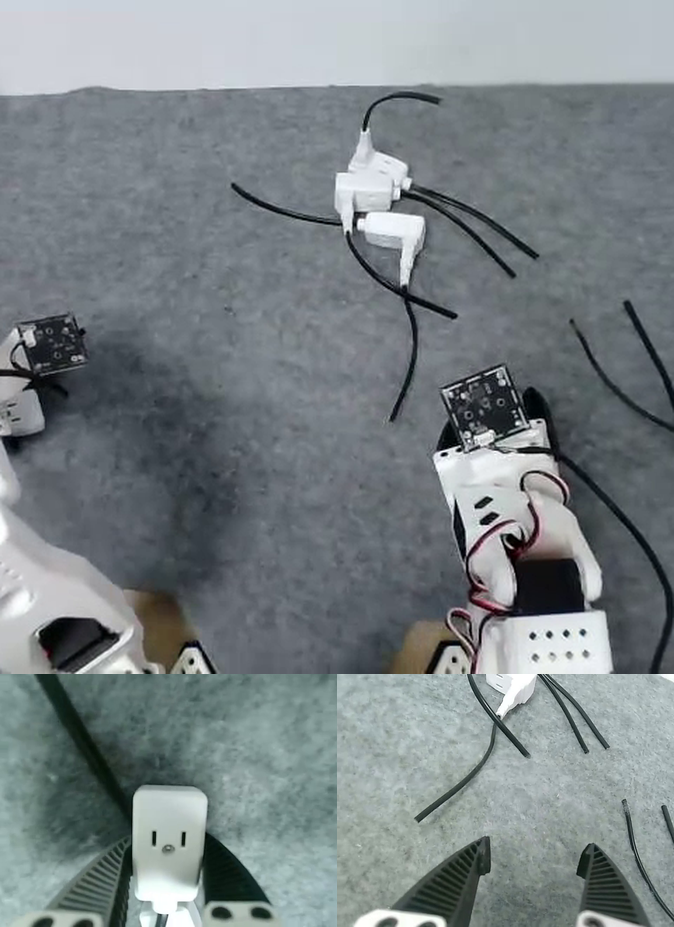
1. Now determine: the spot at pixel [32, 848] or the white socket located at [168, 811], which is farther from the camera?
The spot at pixel [32, 848] is farther.
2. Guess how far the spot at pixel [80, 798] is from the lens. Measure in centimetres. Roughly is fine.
Its depth is about 14 centimeters.
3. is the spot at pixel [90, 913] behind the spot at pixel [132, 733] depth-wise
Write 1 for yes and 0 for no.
0
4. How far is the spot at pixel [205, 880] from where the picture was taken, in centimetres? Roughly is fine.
Its depth is about 10 centimeters.
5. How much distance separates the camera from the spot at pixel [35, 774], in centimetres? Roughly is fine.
14 centimeters from the camera.
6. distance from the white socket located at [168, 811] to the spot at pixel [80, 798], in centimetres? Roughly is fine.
About 6 centimeters apart.
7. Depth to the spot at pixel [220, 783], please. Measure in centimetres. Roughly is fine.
Maybe 12 centimeters.
